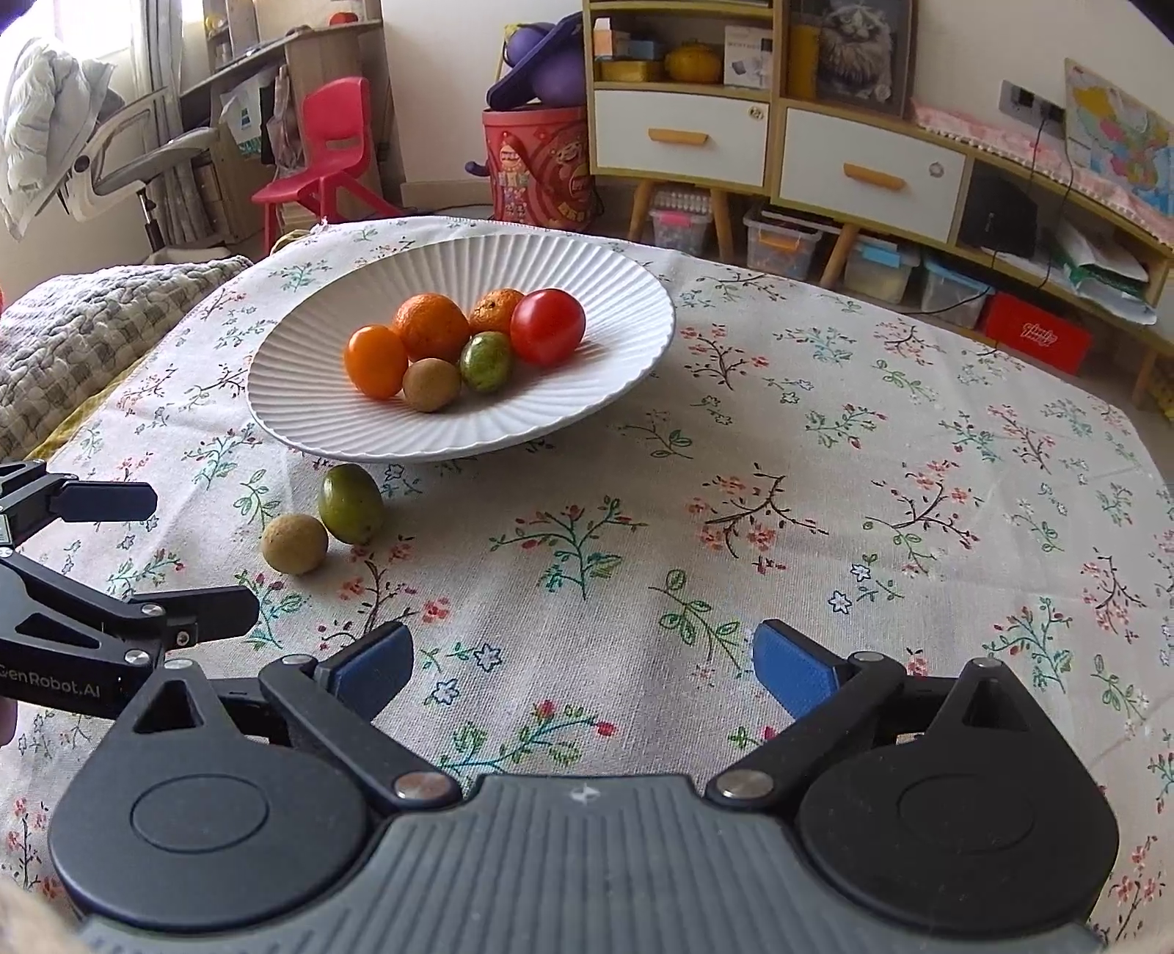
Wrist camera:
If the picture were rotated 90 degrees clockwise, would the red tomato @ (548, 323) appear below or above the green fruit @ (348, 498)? below
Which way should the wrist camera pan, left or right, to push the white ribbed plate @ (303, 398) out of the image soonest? right
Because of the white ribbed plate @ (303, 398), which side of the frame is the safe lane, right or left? right
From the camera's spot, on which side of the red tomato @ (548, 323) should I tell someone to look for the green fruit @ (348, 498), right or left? left
